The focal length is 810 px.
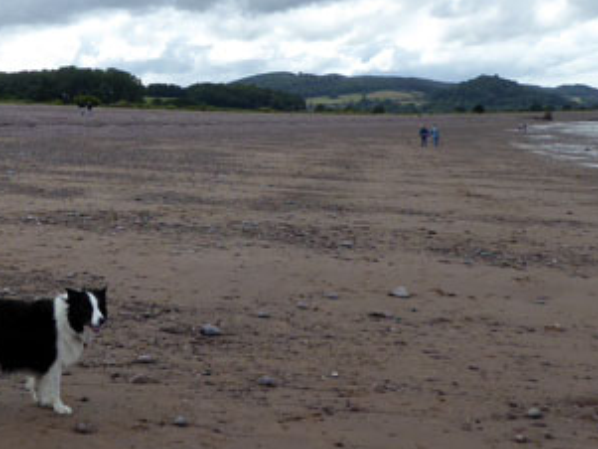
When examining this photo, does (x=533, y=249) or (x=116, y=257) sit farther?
(x=533, y=249)

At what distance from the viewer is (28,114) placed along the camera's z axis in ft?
218

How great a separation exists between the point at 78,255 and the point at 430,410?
6128 mm

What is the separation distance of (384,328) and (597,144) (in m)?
48.3

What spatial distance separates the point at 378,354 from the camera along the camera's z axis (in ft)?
25.3

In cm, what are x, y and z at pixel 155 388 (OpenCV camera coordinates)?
(-116, 132, 647)

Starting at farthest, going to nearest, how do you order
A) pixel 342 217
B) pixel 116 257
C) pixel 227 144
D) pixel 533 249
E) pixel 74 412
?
pixel 227 144, pixel 342 217, pixel 533 249, pixel 116 257, pixel 74 412

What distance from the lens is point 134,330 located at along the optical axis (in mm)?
7897

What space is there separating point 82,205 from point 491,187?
12.5 m

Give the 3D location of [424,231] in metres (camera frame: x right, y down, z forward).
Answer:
(2.13, 0.11, 14.94)

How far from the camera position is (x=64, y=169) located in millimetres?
23053

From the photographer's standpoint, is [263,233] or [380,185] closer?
[263,233]

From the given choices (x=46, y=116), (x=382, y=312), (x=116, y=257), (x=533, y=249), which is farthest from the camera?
(x=46, y=116)

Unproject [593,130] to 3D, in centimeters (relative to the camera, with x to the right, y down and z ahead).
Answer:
(2659, -882, 8059)

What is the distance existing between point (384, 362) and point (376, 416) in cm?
130

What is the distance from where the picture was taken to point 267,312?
8.89 meters

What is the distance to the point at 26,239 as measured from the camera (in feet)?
38.9

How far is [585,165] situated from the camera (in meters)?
33.6

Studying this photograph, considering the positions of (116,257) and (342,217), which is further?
(342,217)

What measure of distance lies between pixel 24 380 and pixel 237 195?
42.4ft

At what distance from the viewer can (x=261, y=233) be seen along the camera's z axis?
13669 millimetres

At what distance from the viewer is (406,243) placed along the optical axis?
44.5ft

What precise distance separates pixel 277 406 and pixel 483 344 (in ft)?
9.05
